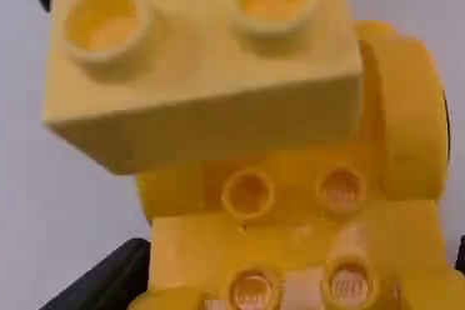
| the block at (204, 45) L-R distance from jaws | Left by 1 cm |
